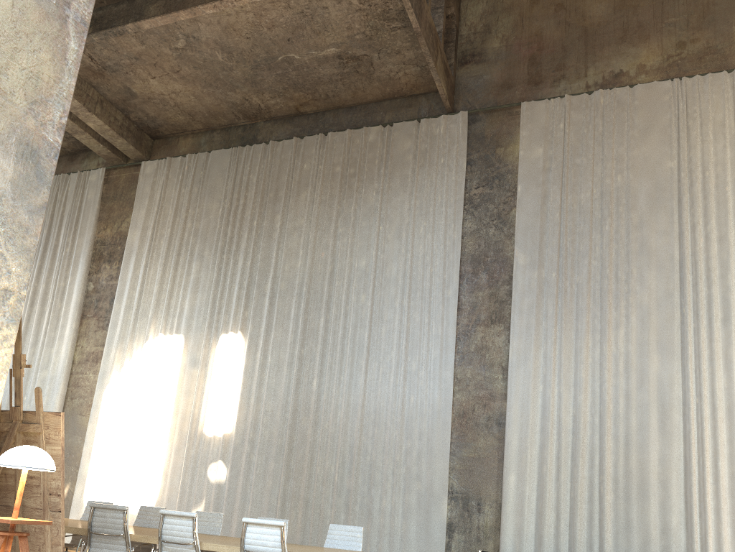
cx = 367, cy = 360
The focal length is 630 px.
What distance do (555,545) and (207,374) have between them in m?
7.10

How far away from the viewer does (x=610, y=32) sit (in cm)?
1138

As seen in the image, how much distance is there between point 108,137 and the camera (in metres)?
14.1

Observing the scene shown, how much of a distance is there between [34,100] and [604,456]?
27.7ft

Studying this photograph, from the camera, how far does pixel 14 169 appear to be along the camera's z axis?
3285 mm

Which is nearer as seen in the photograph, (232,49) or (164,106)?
(232,49)

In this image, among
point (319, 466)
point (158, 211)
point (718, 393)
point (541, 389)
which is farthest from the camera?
point (158, 211)

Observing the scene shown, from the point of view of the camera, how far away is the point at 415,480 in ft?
34.0

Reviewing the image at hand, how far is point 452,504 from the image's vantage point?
10200mm

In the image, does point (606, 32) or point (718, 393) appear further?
point (606, 32)

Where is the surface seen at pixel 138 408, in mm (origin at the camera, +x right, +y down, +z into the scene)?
(-4666, 962, 12874)

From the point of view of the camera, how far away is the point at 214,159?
45.5ft

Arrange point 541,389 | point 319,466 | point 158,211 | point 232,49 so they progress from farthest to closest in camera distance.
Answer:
point 158,211
point 232,49
point 319,466
point 541,389

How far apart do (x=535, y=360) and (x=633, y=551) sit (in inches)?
124

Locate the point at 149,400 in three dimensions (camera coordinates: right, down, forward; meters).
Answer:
(-4.39, 0.79, 12.72)

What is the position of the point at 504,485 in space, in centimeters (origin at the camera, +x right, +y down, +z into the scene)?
(214, 193, 982)

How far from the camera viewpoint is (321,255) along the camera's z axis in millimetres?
12165

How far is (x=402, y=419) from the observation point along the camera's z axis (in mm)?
10689

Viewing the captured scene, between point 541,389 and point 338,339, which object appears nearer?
point 541,389

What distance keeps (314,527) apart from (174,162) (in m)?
8.84

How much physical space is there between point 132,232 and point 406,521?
29.5 feet

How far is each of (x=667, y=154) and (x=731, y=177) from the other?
40.3 inches

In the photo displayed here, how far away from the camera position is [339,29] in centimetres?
1107
